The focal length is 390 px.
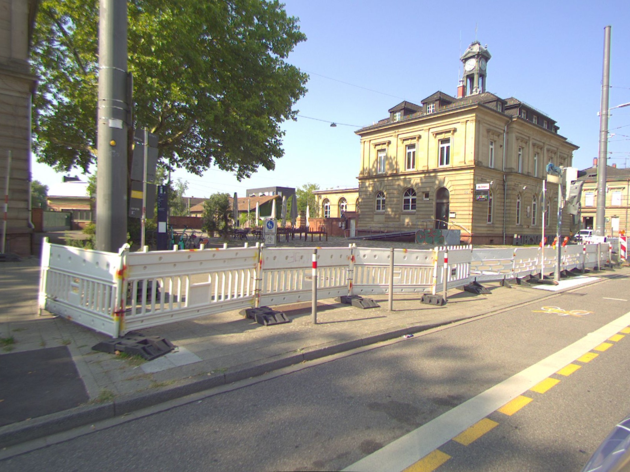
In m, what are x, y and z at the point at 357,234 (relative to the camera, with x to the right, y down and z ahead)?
(4.30, -0.19, 39.27)

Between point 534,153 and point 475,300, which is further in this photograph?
point 534,153

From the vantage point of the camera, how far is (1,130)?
11463 millimetres

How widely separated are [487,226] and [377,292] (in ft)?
85.2

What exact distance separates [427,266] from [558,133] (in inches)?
1440

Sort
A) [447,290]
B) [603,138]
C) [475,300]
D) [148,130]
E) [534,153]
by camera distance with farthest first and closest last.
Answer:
[534,153], [603,138], [447,290], [475,300], [148,130]

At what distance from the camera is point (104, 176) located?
6.21m

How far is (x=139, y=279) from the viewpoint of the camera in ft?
15.4

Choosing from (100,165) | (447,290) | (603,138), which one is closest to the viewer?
(100,165)

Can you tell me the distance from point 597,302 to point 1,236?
15566 mm

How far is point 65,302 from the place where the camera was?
5.25m

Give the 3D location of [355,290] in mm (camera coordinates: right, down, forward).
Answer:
(806, 1034, 7725)

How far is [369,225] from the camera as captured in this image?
3761 cm

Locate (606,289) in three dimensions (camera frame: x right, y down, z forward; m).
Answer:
(7.62, 1.35, 10.22)

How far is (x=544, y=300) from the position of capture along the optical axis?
863cm

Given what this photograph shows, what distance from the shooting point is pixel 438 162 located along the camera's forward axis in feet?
105

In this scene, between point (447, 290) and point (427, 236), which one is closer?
point (447, 290)

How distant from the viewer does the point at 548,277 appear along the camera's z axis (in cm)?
1225

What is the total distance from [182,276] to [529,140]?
36186mm

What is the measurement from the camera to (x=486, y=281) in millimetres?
11304

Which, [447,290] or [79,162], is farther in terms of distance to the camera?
[79,162]

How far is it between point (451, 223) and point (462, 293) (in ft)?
75.6

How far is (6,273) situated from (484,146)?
30.2m
